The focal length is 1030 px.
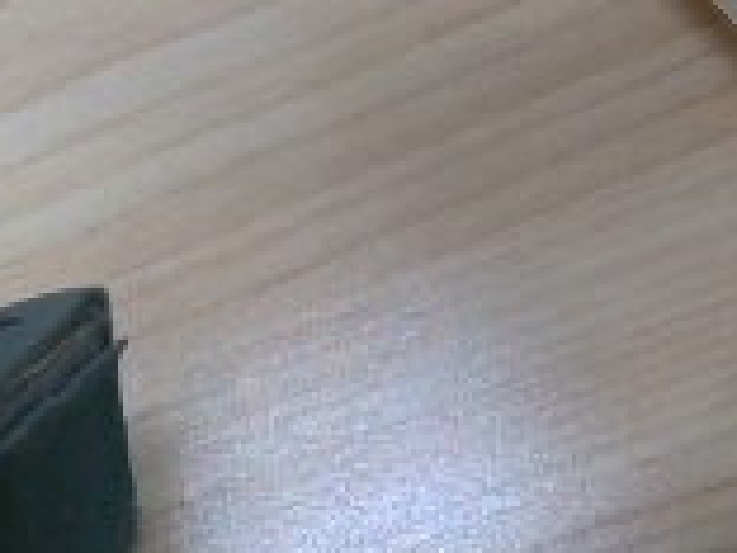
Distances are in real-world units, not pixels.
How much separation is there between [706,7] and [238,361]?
0.086 metres

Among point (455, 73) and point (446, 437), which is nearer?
point (446, 437)

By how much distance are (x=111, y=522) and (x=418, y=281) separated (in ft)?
0.162

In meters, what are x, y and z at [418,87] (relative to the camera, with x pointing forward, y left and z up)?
(0.145, -0.007, 0.026)

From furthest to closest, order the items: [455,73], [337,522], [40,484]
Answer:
[455,73] → [337,522] → [40,484]

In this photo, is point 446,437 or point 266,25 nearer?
point 446,437

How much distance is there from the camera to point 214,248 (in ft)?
0.439

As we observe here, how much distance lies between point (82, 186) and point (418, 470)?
59 mm

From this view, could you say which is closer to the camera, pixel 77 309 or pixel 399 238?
pixel 77 309

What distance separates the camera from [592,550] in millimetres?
111

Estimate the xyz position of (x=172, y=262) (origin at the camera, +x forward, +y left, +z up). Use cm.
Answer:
(13.3, 2.4, 0.1)

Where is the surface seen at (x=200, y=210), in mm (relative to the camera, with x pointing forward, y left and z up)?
(137, 21, 8)

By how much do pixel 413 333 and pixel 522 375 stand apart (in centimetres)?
1.4

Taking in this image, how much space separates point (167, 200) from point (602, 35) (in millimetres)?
65

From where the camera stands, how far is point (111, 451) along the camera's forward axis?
96mm

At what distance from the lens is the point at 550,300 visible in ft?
0.418

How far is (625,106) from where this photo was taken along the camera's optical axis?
0.466 feet

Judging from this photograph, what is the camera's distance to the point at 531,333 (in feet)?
0.411

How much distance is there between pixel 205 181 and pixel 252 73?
1.9cm

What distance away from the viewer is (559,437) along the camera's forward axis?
0.118 metres

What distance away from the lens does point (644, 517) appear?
0.113 meters

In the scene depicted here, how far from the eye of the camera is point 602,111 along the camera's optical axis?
0.465ft

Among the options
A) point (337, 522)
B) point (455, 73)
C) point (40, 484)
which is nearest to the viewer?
point (40, 484)
